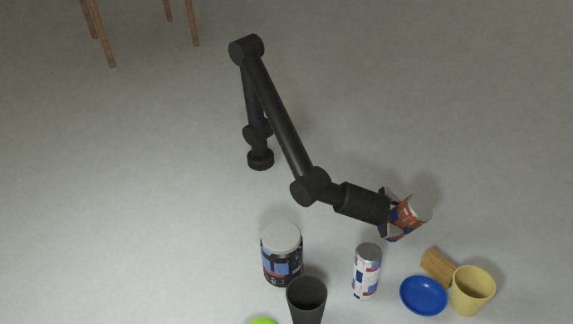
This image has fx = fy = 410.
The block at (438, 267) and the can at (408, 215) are 0.132 m apart.
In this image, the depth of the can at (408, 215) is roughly 0.862 m.
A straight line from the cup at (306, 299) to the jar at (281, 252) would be 0.110 m long.
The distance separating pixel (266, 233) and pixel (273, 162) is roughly 0.391 m.
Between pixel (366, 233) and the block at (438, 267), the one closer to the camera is the block at (438, 267).
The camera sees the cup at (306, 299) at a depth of 0.831 m.
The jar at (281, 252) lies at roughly 0.821 m from the camera.
